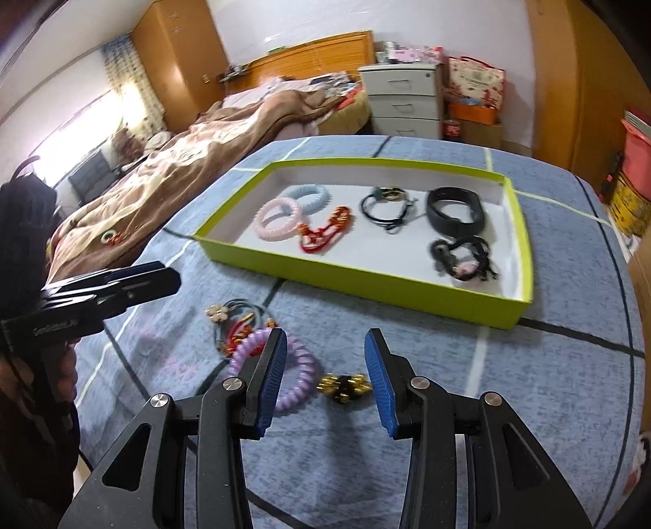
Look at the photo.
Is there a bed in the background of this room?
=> Yes, there is a bed with a wooden headboard behind the table.
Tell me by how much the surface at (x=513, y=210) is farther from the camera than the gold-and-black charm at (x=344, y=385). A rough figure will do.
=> The gap is 32 millimeters.
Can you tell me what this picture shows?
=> Black gripper jaws with blue pads face a blue-covered table where hair ties lie in and in front of a green-rimmed box, with a bedroom behind.
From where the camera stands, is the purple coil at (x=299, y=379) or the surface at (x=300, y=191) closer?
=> Should be the purple coil at (x=299, y=379).
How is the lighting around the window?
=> Very bright and overexposed
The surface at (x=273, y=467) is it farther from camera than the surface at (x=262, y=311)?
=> no
